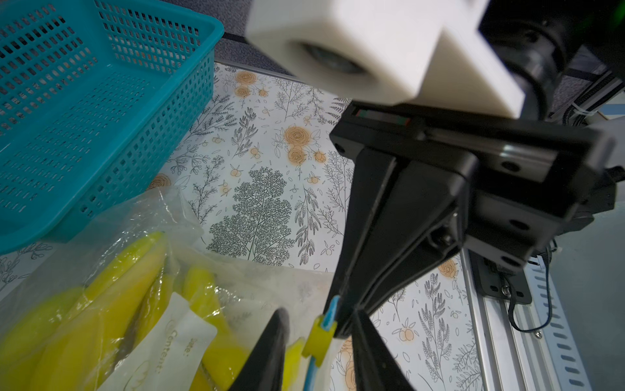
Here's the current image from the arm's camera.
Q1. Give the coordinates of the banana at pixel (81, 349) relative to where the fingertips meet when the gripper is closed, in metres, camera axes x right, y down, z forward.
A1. [-0.172, 0.056, 0.066]

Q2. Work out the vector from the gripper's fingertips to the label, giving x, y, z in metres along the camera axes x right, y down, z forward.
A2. [-0.126, 0.070, 0.060]

